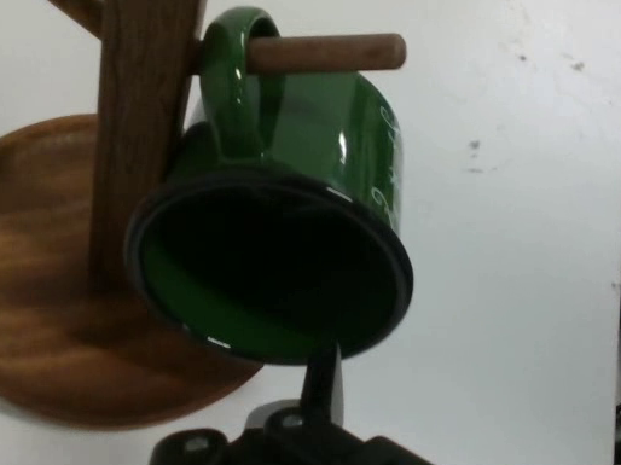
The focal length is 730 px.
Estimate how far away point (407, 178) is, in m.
0.406
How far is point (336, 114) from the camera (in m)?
0.234
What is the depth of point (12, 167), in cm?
31.0
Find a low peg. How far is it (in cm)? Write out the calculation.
Pixel: (325, 53)
Edges: (247, 57), (405, 51)
Span in pixels = √((405 - 247)² + (57 - 51)²) = 158 px
True span ≈ 4.5 cm
Depth = focal length · true span / span in pixels = 730 · 4.5 / 158 = 20.8 cm
